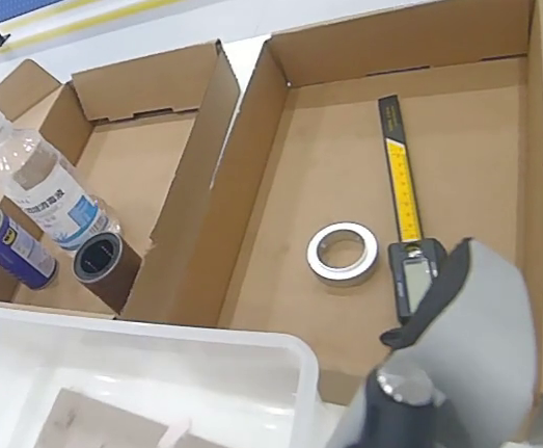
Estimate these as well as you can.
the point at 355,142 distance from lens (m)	0.472
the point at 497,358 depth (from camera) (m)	0.095
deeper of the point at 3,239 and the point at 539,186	point at 3,239
